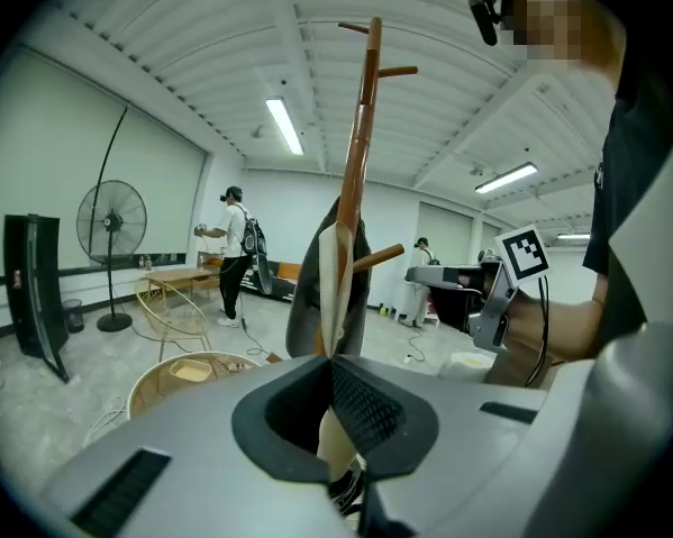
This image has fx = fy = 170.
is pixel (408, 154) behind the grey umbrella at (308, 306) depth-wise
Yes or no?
Yes
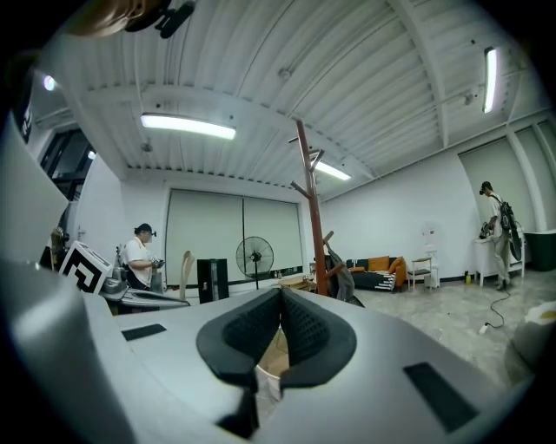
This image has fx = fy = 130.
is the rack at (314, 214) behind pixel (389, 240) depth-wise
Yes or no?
No
